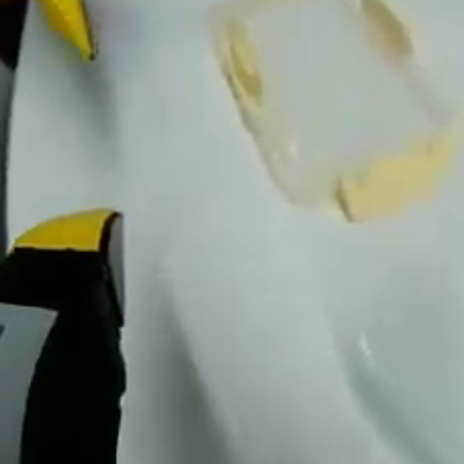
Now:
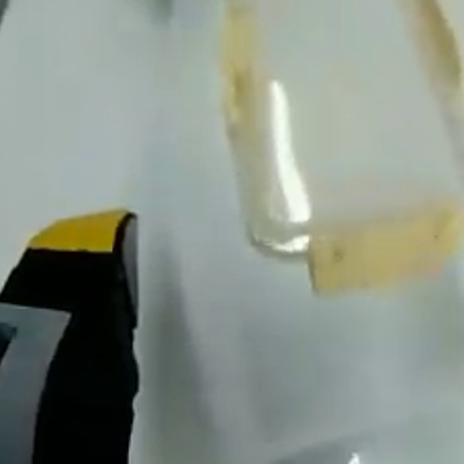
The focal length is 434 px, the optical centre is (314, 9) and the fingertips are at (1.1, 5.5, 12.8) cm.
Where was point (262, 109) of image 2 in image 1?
[270, 97]
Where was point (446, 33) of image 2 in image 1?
[395, 16]
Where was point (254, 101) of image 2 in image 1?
[262, 93]
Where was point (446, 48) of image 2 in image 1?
[396, 33]
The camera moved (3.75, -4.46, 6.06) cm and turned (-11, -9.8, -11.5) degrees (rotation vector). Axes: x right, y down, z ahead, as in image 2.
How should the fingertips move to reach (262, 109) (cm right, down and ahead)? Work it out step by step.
In image 1: (270, 97)
Lens distortion: small
Corrected for the turn = (270, 97) rotated by (11, 9.8, 11.5) degrees = (336, 10)
Disparity in y = 10 − 109 = -99 px
Pixels from centre = 10 − 9 = 1 px
Depth = (focal length × move down − pixels from centre × move ahead) / disparity = (434 × (-4.46) − 1 × 6.06) / (-99) = (-1935.64 − 6.06) / (-99) = -1941.7 / (-99) = 19.6 cm
Right of the camera ≈ -2.4 cm
Down from the camera ≈ 4.7 cm
Offset = (right, down, depth) − fingertips = (-2.4, 4.7, 19.6) − (1.1, 5.5, 12.8) = (-3.5, -0.8, 6.8) cm
If I closed now, would that point be between the fingertips? no
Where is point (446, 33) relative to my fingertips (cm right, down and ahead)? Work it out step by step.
In image 1: (395, 16)
Lens distortion: small
Corrected for the turn = (395, 16) rotated by (11, 9.8, 11.5) degrees = (482, -45)
Disparity in y = -45 − 33 = -78 px
Pixels from centre = -45 − 9 = -54 px
Depth = (focal length × move down − pixels from centre × move ahead) / disparity = (434 × (-4.46) − (-54) × 6.06) / (-78) = (-1935.64 − (-327.24)) / (-78) = -1608.4 / (-78) = 20.6 cm
Right of the camera ≈ 6.5 cm
Down from the camera ≈ 1.2 cm
Offset = (right, down, depth) − fingertips = (6.5, 1.2, 20.6) − (1.1, 5.5, 12.8) = (5.4, -4.3, 7.8) cm
If I closed now, would that point be between the fingertips? no
